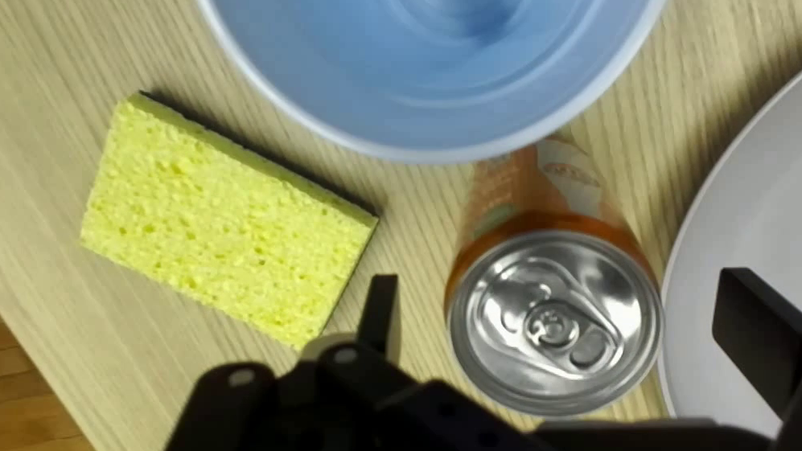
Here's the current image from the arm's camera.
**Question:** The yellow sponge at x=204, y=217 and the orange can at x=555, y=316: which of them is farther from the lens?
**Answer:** yellow sponge

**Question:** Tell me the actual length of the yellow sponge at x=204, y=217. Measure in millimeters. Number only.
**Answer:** 109

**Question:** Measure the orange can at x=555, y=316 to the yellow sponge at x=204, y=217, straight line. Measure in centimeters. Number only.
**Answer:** 16.1

